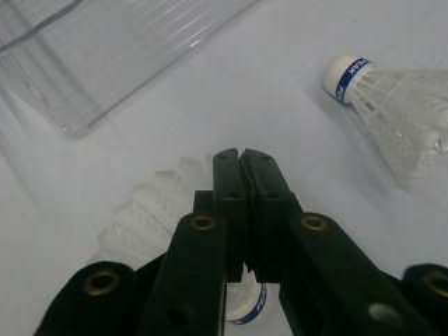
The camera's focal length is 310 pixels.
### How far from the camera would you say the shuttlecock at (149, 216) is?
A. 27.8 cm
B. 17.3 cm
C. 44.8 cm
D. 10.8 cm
B.

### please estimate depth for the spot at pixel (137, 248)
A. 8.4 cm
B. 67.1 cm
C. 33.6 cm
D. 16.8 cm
D.

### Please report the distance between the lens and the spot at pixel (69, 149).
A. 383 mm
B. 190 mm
B.

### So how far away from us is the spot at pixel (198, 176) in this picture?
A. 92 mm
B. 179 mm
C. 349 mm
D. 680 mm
B.

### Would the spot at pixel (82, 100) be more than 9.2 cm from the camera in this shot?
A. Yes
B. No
A.

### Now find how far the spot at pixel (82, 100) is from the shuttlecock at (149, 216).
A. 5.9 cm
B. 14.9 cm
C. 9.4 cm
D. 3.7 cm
C.

